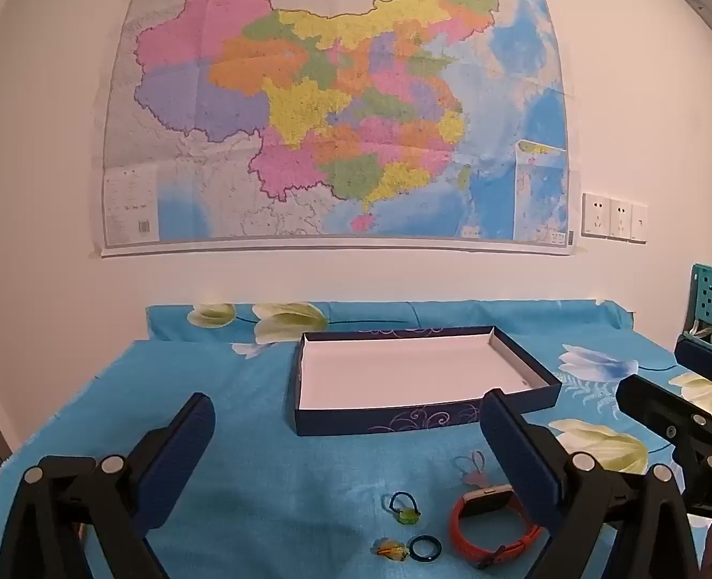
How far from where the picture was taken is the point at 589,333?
519mm

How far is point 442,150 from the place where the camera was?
0.499 metres

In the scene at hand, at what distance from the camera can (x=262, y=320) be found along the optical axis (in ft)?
1.727

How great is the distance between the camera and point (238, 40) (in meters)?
0.424

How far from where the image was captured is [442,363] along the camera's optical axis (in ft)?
1.419

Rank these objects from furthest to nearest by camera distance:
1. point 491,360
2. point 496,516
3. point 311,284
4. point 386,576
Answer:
point 311,284
point 491,360
point 496,516
point 386,576

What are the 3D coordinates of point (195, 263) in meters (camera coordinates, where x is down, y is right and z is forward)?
(-0.047, -0.276, 0.519)

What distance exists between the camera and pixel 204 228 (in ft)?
1.663

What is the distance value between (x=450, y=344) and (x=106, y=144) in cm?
71.5

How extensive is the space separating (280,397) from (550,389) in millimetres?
305

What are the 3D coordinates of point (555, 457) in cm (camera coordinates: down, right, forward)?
(4.2, 5.1, 6.4)

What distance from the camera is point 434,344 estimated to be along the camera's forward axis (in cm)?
47.3

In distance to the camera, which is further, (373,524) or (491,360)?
(491,360)

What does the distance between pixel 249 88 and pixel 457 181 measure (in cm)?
38.3

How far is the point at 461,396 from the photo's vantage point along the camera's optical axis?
355 mm

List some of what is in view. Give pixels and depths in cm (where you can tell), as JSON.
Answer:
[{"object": "dark blue ring", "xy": [425, 549]}, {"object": "shallow dark-blue box", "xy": [386, 420], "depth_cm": 29.2}, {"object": "orange watch", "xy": [490, 533], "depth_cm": 17.4}, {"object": "large coloured map", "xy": [337, 105], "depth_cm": 47.0}, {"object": "small green-charm ring", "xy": [403, 509]}]

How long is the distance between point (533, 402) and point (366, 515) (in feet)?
0.726
